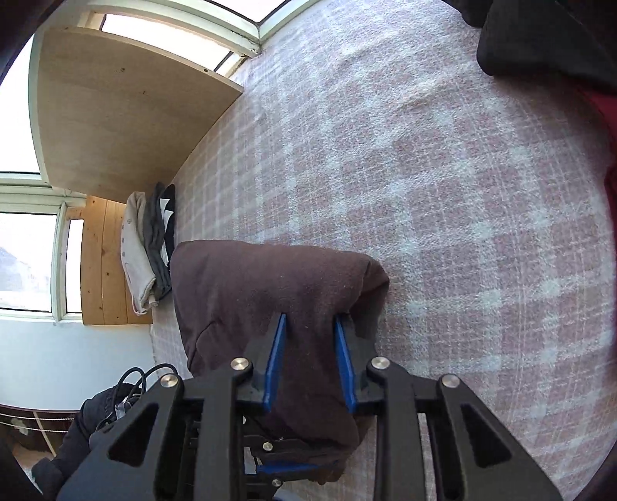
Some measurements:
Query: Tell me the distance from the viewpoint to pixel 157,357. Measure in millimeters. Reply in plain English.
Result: Measured from the camera, pixel 157,357 is 595 millimeters away.
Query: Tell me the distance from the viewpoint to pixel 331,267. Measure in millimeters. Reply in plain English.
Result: Measured from the camera, pixel 331,267 is 122 millimeters away.
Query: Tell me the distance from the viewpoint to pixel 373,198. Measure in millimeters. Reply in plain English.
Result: Measured from the camera, pixel 373,198 is 166 millimeters away.
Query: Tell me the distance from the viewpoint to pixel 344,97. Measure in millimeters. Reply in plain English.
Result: Measured from the camera, pixel 344,97 is 182 millimeters away.
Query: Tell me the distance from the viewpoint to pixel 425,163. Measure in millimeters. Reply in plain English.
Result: Measured from the camera, pixel 425,163 is 141 millimeters away.
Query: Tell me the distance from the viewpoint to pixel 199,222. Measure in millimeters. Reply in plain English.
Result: Measured from the camera, pixel 199,222 is 353 millimeters away.
